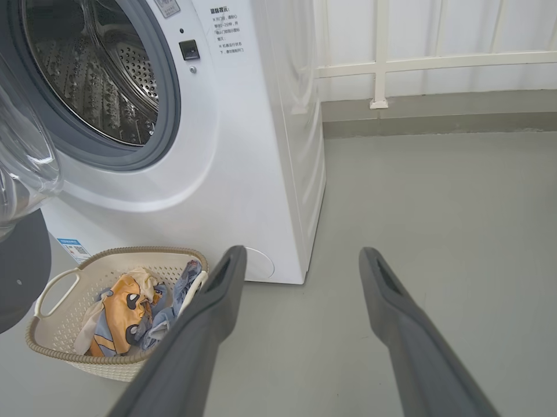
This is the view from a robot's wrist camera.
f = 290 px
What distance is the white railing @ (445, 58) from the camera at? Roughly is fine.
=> 100 cm.
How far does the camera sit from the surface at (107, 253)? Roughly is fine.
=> 60 cm.
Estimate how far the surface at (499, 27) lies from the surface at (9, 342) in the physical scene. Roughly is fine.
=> 164 cm.
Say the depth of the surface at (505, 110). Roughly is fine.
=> 97 cm.
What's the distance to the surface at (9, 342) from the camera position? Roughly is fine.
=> 63 cm.
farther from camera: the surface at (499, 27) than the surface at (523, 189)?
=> Yep.
